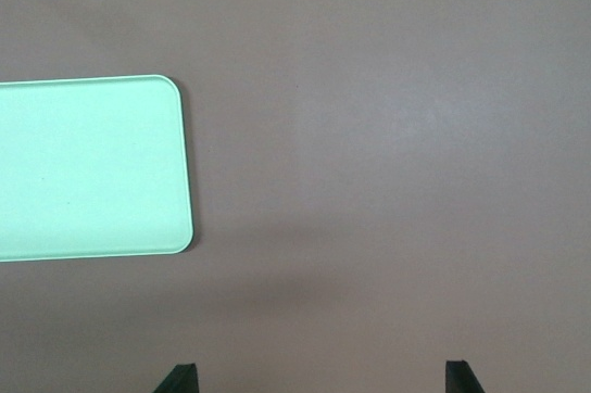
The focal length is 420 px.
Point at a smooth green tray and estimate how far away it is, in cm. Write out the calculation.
Position in the image: (95, 176)
Edges: (88, 79), (96, 256)
Size in pixels = √((96 - 88)² + (256 - 79)²) = 177 px
Physical size ≈ 26.6 cm
Depth = focal length · physical size / size in pixels = 420 · 26.6 / 177 = 63.1 cm
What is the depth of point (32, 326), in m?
0.663
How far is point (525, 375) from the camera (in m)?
0.666
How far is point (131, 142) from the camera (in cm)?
62.5
